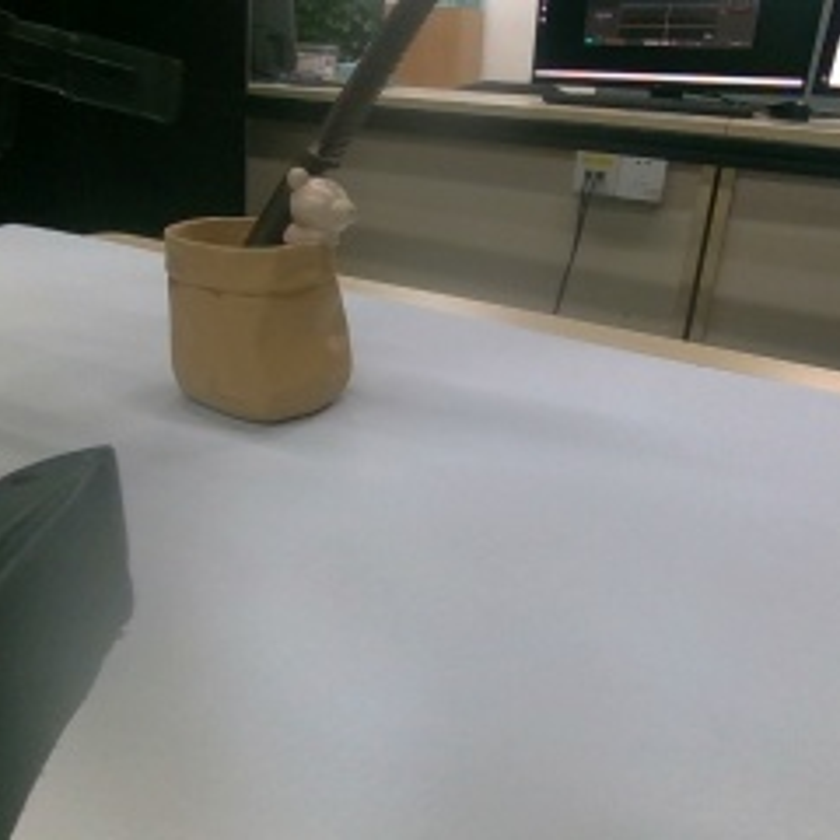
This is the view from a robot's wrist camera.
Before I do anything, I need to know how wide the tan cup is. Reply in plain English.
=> 0.076 metres, roughly.
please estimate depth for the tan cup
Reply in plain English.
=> 0.325 metres from the camera.
